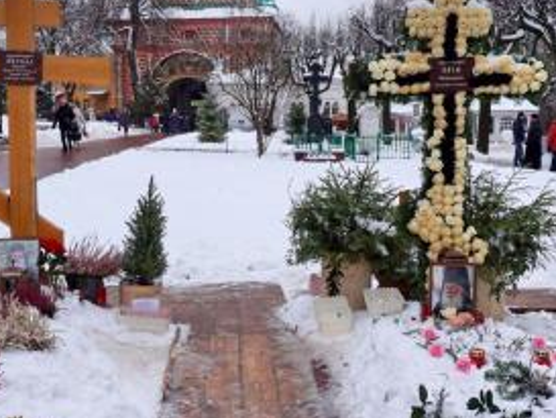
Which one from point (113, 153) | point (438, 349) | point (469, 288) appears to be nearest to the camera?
point (438, 349)

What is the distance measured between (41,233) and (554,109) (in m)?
40.8

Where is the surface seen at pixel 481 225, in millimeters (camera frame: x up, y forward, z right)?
(-121, 6480, 1507)

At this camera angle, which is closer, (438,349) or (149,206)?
(438,349)

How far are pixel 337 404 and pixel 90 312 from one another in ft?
6.94

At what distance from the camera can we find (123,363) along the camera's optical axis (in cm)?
525

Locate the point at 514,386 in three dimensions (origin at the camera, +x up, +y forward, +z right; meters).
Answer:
(-0.87, 4.31, 1.16)

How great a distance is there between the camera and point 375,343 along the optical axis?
5503 mm

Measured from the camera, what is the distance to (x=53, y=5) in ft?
20.4

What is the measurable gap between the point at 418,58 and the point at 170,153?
20.7 metres

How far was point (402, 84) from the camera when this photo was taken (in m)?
6.32

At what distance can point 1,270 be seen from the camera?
5.95m

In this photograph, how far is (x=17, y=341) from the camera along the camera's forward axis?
479cm

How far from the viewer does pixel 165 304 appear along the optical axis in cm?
719

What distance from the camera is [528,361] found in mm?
4671

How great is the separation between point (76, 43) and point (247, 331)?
1456 inches

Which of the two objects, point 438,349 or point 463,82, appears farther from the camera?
point 463,82

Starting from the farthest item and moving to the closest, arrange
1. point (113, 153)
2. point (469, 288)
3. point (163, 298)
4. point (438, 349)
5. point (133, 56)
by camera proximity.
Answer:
point (133, 56), point (113, 153), point (163, 298), point (469, 288), point (438, 349)

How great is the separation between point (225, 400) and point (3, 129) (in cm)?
3617

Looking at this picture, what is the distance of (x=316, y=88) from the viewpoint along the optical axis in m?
30.2

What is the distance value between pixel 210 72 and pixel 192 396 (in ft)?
153

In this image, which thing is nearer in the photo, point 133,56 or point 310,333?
point 310,333

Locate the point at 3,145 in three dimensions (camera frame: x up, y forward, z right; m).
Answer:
(2.09, 28.58, -9.09)
